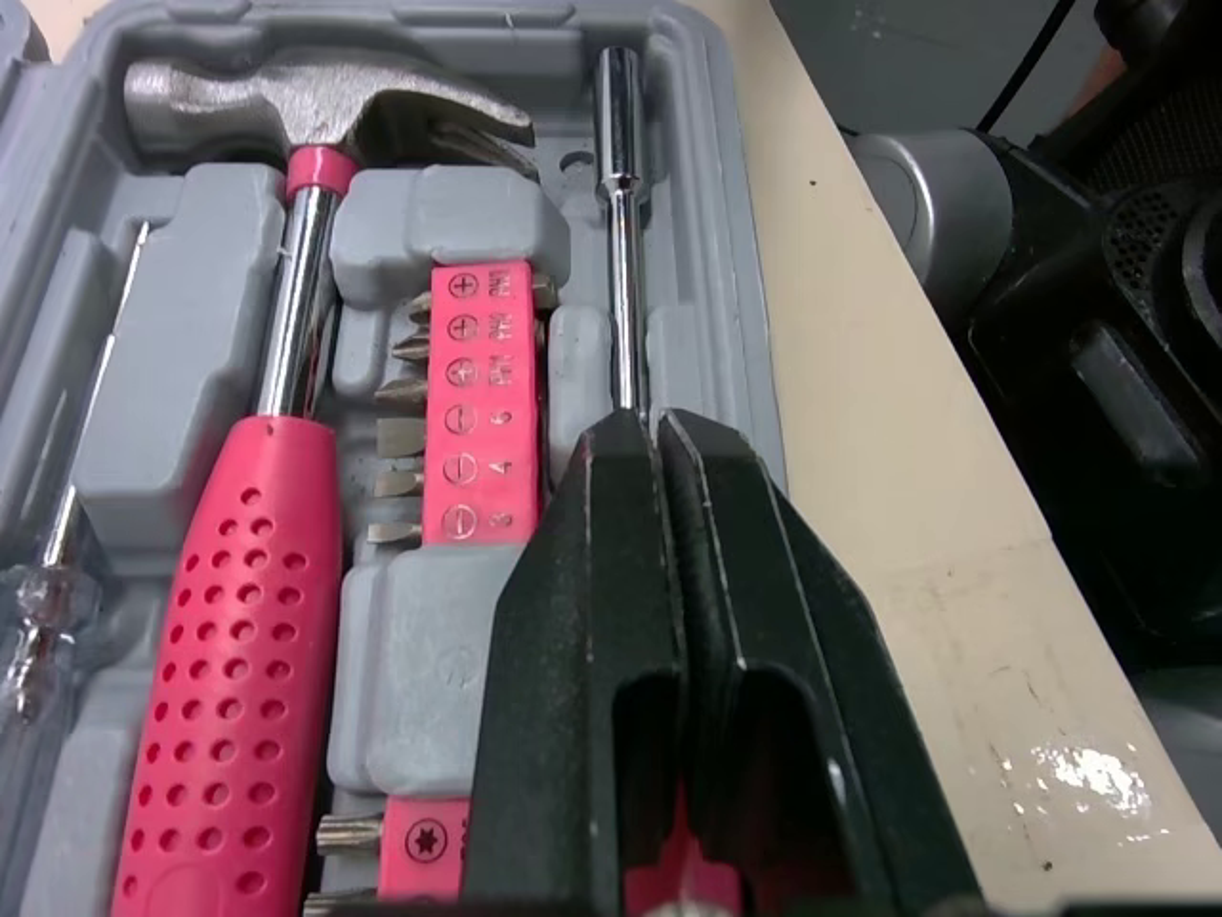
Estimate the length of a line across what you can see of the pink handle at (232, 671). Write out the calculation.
True span ≈ 2.0 cm
Endpoints: (158, 660), (328, 686)
Span in the image = √((328 − 158)² + (686 − 660)²) = 172 px
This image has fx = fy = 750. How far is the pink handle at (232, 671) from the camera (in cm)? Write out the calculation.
Depth = focal length × true span ÷ span in the image = 750 × 2.0 ÷ 172 = 8.7 cm
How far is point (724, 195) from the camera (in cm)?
12.4
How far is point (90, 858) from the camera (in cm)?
9.1
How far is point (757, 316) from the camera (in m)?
0.12
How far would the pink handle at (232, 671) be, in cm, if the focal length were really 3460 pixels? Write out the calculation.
Depth = focal length × true span ÷ span in the image = 3460 × 2.0 ÷ 172 = 40.2 cm
